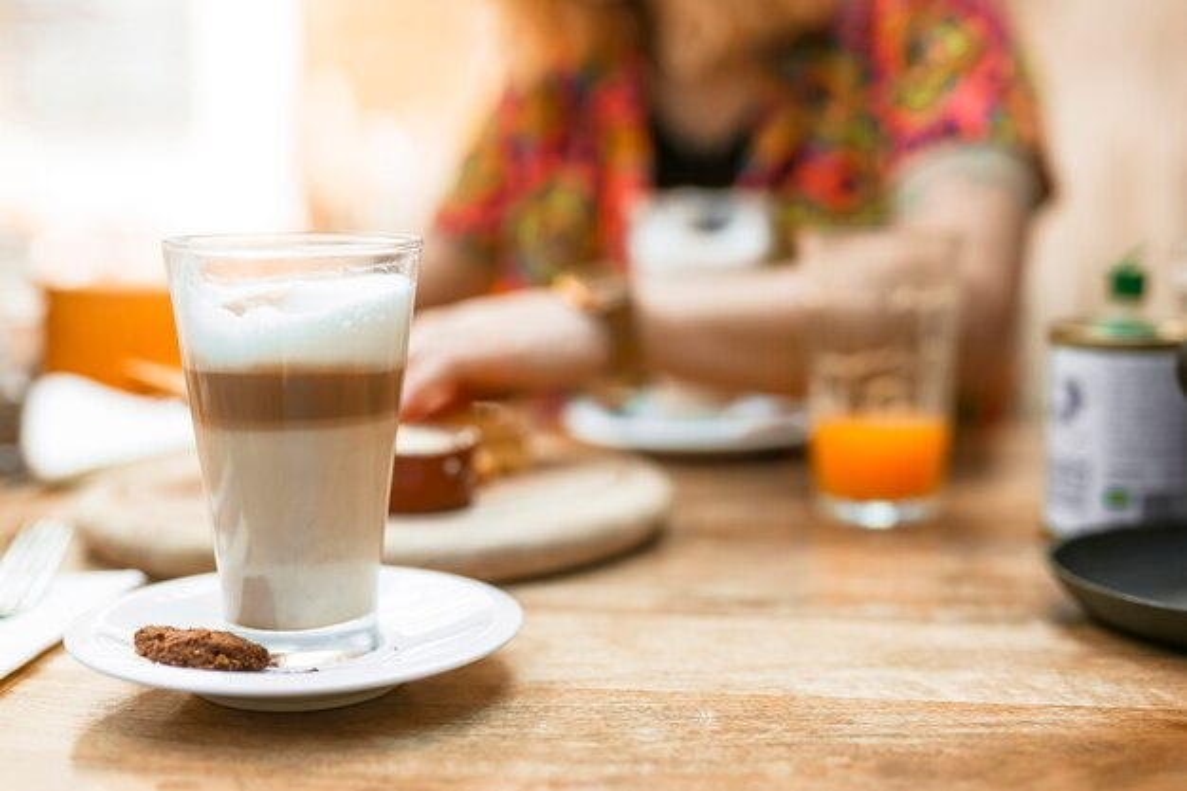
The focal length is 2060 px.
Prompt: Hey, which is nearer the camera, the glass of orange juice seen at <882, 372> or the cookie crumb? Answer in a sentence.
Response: In the comparison between the glass of orange juice seen at <882, 372> and the cookie crumb, the closer to the camera is the cookie crumb.

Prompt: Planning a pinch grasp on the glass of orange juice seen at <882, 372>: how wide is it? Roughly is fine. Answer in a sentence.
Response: The real-world width of the glass of orange juice seen at <882, 372> is close to 3 in.

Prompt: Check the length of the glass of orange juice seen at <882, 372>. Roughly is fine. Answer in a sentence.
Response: In the real world, the longest dimension of the glass of orange juice seen at <882, 372> is about 6 in.

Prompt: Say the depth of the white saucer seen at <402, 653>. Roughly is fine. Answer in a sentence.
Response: From the lens, the white saucer seen at <402, 653> is about 27 in away.

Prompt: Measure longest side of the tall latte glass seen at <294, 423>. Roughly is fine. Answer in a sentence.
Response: Physically, the tall latte glass seen at <294, 423> is about 5 in in length.

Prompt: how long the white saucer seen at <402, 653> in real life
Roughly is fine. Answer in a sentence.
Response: The actual length of the white saucer seen at <402, 653> is close to 6 in.

